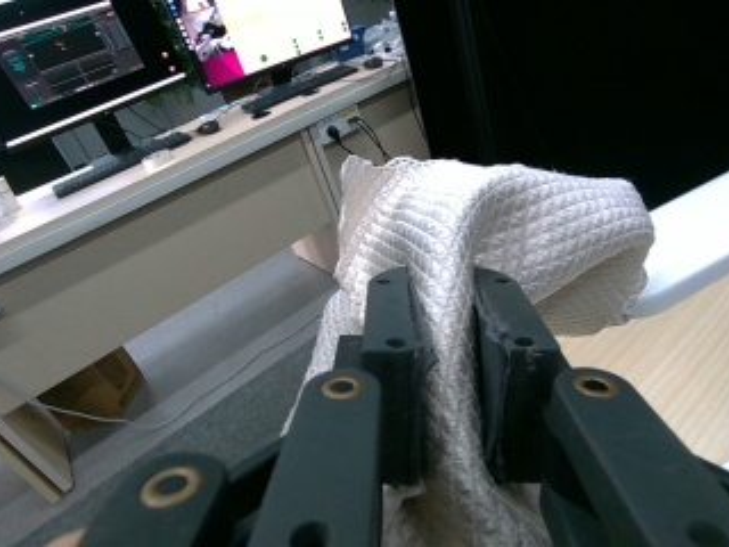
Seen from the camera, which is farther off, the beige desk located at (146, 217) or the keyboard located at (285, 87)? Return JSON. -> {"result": "keyboard"}
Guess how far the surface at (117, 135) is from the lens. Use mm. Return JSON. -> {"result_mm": 1790}
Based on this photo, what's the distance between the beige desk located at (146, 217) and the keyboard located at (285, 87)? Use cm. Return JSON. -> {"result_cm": 75.7}
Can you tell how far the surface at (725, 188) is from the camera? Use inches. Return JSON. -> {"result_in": 7.3}
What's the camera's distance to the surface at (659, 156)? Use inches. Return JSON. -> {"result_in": 49.3}
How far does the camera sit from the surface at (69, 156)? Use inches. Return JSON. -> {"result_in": 112.5}
